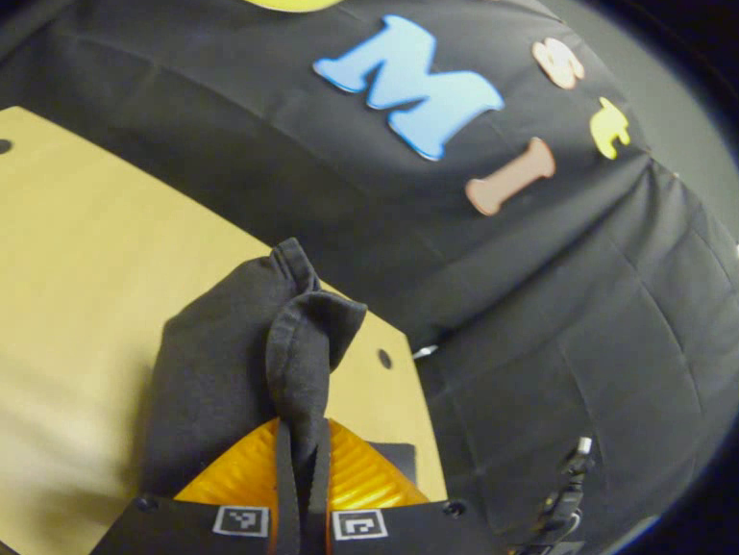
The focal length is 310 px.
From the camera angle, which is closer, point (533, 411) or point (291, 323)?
point (291, 323)

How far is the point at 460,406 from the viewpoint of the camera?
0.775 m

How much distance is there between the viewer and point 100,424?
0.174 metres

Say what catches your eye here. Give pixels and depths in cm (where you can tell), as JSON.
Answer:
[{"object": "cable plug", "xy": [562, 505]}, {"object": "table", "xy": [1, 309]}, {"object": "jeans", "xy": [240, 358], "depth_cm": 14.4}]

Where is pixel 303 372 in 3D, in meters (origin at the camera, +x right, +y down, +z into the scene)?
(-0.031, 0.052, 0.138)

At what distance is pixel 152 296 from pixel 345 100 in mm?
615

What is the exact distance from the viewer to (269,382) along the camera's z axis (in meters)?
0.133

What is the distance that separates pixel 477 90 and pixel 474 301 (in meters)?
0.696

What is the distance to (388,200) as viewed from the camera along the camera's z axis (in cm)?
73.9

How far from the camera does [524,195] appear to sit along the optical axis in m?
0.762

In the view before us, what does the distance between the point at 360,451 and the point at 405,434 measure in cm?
49.2

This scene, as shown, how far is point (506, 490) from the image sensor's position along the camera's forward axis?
0.566 meters

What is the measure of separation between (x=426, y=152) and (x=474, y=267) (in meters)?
0.395

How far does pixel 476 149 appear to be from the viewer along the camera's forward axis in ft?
2.286

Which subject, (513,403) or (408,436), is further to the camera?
(513,403)

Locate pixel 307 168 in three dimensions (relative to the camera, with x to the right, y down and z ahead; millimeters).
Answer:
(-136, -292, 665)

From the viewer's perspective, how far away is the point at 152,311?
0.323 metres

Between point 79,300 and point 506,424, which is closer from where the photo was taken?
point 79,300
